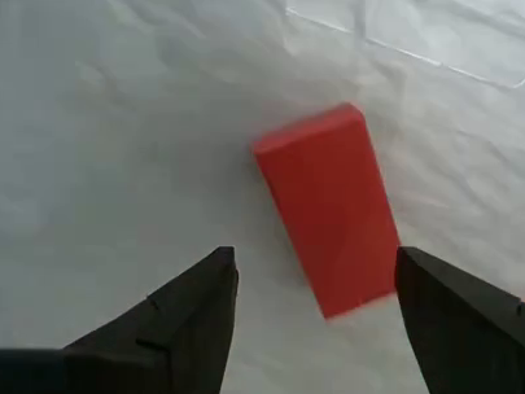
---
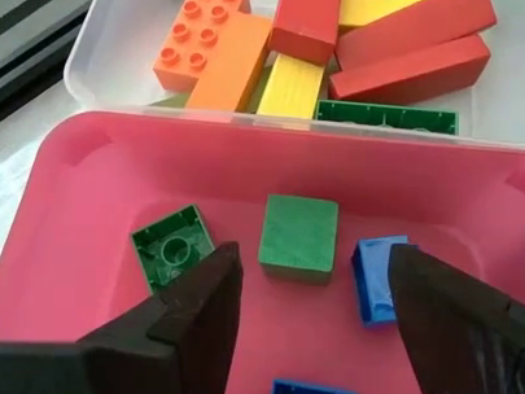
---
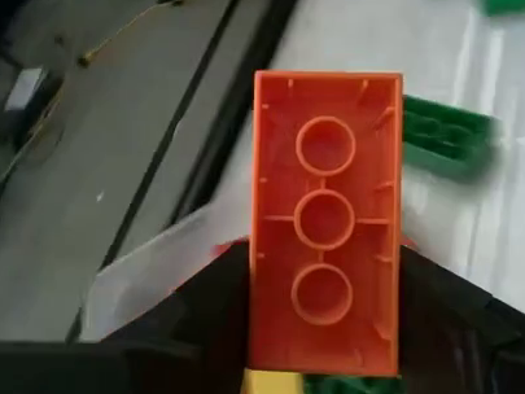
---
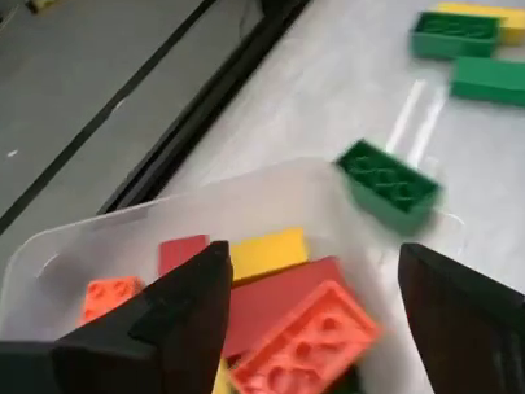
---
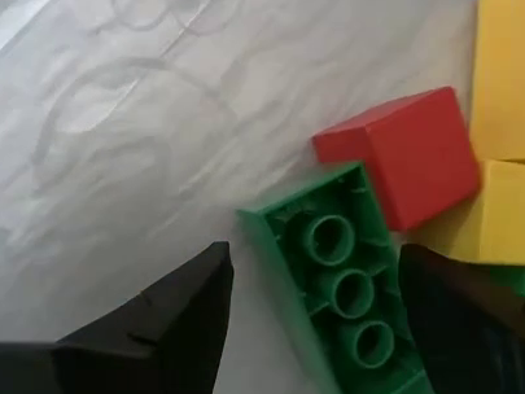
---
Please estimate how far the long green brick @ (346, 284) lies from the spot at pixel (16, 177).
8.7 centimetres

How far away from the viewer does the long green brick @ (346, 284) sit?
11.0 centimetres

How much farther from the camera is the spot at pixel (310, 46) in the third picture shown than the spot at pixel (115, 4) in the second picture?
16.8 centimetres

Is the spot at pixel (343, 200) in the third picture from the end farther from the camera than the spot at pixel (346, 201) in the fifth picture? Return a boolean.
false

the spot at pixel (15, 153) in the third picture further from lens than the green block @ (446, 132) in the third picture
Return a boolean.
true

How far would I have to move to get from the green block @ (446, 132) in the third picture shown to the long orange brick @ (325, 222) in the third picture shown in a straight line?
17.2 centimetres

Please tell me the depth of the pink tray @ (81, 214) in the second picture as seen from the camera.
17.9 centimetres

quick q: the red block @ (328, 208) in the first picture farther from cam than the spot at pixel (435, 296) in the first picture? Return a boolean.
true

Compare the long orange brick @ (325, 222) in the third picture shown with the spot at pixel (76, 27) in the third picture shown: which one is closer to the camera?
the long orange brick @ (325, 222) in the third picture shown

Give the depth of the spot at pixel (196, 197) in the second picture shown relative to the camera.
21.3 centimetres

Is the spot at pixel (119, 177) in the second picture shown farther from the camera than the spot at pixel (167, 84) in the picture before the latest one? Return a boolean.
false

